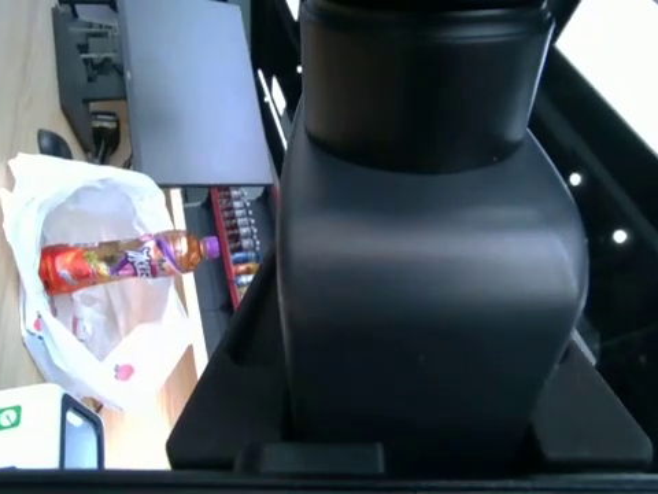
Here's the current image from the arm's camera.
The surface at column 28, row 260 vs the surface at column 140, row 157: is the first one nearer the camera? Yes.
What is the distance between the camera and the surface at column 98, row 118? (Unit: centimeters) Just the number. 110.0
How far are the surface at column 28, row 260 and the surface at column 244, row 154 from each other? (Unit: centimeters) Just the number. 61.6
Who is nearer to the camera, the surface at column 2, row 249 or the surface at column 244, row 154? surface at column 2, row 249
